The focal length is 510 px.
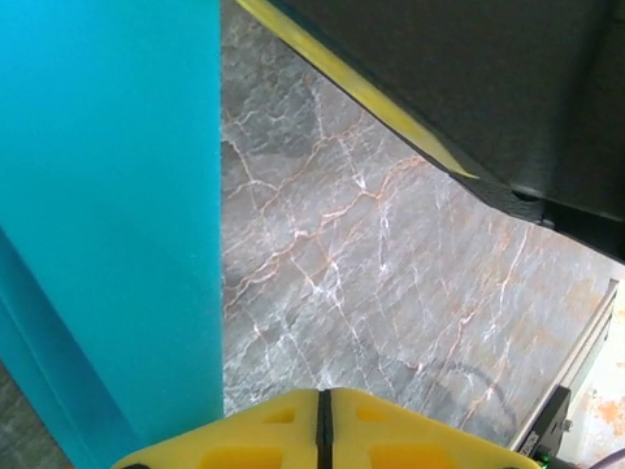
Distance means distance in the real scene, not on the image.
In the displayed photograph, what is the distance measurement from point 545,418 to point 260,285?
0.370 metres

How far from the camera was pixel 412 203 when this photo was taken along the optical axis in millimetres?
157

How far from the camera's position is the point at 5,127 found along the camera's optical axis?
66 mm

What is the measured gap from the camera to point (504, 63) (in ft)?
0.155

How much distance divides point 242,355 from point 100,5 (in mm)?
74

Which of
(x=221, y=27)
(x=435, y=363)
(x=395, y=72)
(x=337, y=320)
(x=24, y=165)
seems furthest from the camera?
(x=435, y=363)

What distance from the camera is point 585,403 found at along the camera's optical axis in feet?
1.833

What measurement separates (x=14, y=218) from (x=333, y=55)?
48mm

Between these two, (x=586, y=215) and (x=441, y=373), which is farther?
(x=441, y=373)

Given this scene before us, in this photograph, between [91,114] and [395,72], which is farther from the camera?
[91,114]

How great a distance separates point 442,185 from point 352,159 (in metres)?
0.054

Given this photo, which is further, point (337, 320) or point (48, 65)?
point (337, 320)

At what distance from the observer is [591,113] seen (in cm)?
5.2

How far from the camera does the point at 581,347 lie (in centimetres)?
48.0

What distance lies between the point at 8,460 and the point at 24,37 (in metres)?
0.062

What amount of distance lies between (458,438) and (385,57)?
0.052 meters

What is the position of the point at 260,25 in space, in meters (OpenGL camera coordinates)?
(-0.010, 0.039, -0.095)

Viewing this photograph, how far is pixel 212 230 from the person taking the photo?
3.68 inches

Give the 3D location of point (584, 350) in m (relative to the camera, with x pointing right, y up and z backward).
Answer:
(0.264, -0.112, -0.493)

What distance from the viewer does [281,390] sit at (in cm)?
12.8

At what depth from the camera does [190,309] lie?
92 mm

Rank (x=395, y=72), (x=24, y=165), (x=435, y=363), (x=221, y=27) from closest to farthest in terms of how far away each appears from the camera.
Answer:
1. (x=395, y=72)
2. (x=24, y=165)
3. (x=221, y=27)
4. (x=435, y=363)

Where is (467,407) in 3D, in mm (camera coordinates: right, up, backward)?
(76, -84, -250)
